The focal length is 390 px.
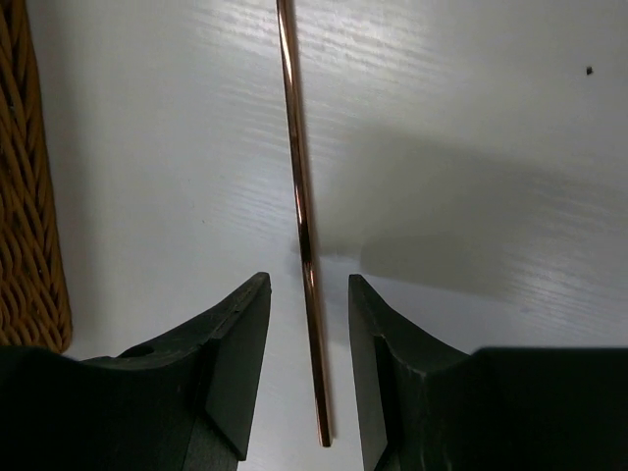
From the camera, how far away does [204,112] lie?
0.148 meters

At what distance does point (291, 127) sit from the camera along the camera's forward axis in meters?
0.138

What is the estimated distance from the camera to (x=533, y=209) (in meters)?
0.127

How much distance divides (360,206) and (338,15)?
64 millimetres

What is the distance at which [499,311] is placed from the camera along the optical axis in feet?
0.480

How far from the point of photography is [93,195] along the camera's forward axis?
184 millimetres

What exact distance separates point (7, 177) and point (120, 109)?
0.059 meters

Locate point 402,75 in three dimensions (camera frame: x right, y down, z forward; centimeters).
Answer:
(2.5, -5.0, 12.1)

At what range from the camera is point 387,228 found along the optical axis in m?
0.145

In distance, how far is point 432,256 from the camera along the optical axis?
0.145 m

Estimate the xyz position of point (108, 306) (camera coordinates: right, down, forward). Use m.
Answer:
(-0.122, 0.042, 0.217)

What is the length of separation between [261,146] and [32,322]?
16.2cm

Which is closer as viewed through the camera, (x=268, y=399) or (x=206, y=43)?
(x=206, y=43)

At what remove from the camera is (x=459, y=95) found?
119mm

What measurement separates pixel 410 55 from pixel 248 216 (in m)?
0.087

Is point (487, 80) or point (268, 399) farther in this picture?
point (268, 399)

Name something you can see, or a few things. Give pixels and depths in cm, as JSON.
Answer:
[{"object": "white bench", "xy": [472, 97], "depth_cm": 11.8}]

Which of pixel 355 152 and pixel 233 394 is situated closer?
pixel 233 394
